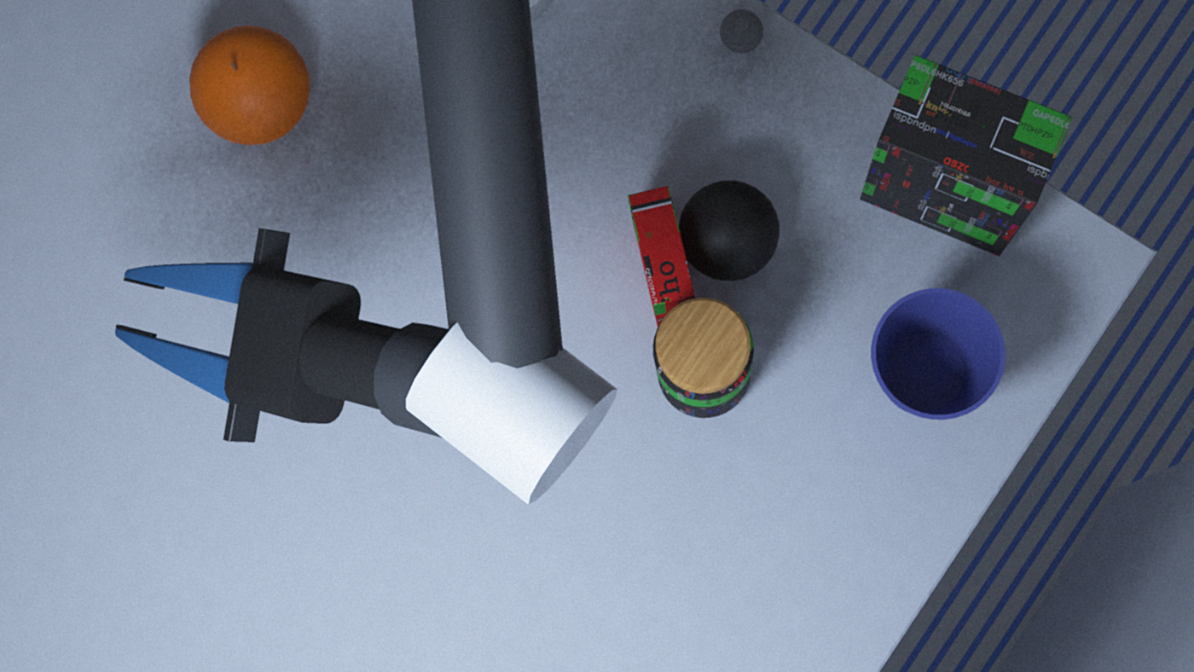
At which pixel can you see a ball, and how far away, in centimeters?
(729, 230), 120.7 centimeters

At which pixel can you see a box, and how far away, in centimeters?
[963,156], 111.9 centimeters

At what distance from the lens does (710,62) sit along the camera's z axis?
1295mm

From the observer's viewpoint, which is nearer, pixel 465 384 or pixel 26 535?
pixel 465 384

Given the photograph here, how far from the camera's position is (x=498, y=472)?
3.025ft

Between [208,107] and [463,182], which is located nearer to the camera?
[463,182]

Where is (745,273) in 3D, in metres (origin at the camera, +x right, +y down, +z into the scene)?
(0.097, -0.041, 1.227)

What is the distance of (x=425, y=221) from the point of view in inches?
50.75

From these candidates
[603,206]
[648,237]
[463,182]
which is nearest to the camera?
[463,182]

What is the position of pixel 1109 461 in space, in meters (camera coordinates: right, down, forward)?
(0.565, 0.139, 2.074)

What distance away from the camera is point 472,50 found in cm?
87.6

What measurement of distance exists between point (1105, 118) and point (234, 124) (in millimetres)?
1214

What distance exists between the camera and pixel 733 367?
1.14m

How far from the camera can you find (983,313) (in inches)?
46.21

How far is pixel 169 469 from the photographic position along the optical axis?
1.27 meters

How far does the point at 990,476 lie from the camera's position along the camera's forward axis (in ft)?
4.06

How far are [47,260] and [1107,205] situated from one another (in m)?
1.26

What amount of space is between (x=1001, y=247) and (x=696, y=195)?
204mm

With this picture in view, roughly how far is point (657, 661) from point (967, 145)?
1.276 ft
